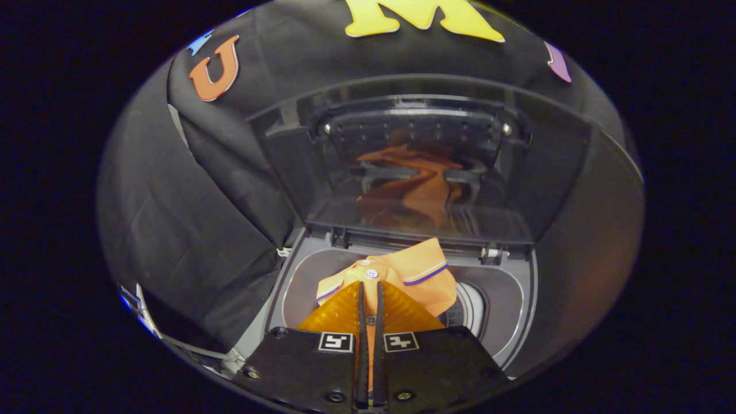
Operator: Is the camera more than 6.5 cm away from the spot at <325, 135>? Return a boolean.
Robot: true
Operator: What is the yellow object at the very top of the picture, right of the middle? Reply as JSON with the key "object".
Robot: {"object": "letter M"}
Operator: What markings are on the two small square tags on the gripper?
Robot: Each tag has a black-and-white blocky pattern, like a coded marker.
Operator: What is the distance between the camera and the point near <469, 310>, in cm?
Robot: 21.5
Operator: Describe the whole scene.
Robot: A gripper with amber fingers is holding an orange piece of fabric over the opening of a grey machine that looks like a top-loading washer. The machine's dark, shiny lid is raised and reflects the fabric. Behind it hangs black cloth decorated with colourful letters.
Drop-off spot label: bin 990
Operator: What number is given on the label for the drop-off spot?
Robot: Bin 990
